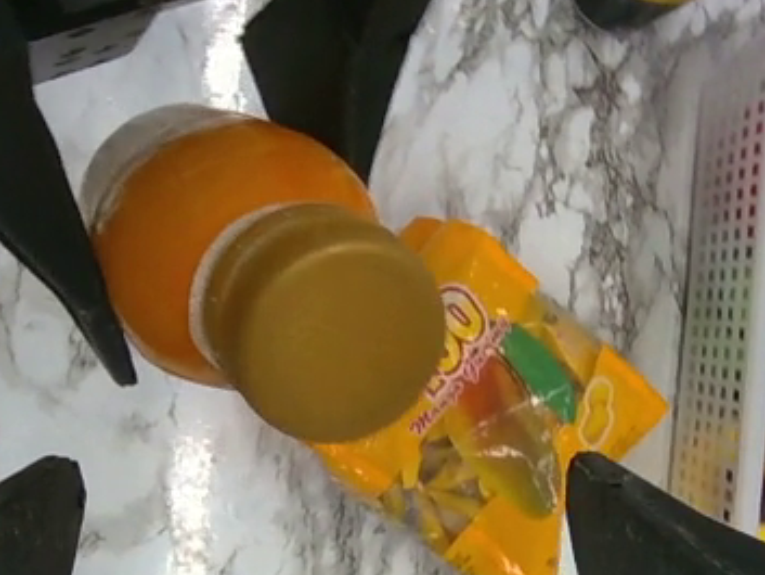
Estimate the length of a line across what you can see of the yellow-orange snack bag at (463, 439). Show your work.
Physical size ~ 12.9 cm
Endpoints: (412, 526), (547, 298)
Apparent size = sqrt((547 - 412)**2 + (526 - 298)**2) = 265 px
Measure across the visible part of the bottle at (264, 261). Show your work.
Physical size ~ 5.6 cm
Endpoints: (203, 382), (323, 147)
Apparent size = sqrt((323 - 203)**2 + (382 - 147)**2) = 264 px
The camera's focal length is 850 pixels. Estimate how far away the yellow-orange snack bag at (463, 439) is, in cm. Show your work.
Depth = focal length * physical size / apparent size = 850 * 12.9 / 265 = 41.4 cm
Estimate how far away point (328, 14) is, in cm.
19.0
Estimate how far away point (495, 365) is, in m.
0.394
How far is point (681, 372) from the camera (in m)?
0.512
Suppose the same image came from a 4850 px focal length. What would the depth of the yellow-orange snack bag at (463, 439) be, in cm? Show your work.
Depth = focal length * physical size / apparent size = 4850 * 12.9 / 265 = 236.1 cm
